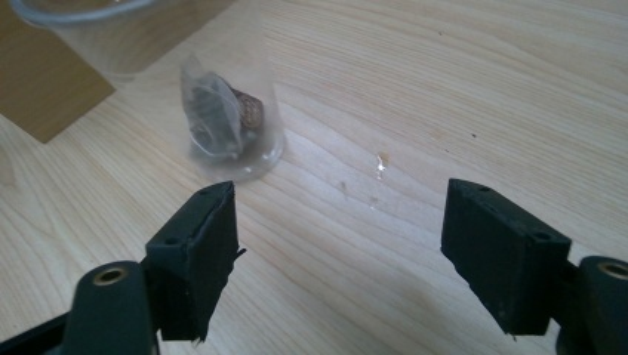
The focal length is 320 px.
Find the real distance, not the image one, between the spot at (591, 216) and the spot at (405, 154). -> Roughly 7.6 centimetres.
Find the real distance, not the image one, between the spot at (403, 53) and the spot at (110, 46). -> Roughly 15.7 centimetres.
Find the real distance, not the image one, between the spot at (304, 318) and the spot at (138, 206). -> Roughly 10.0 centimetres.
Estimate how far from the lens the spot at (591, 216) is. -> Roughly 12.6 centimetres.
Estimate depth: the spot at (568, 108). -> Roughly 15.4 centimetres.
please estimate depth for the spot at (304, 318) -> Roughly 12.1 centimetres.
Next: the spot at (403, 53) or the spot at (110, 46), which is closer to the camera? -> The spot at (110, 46).
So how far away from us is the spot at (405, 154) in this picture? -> Roughly 15.4 centimetres.
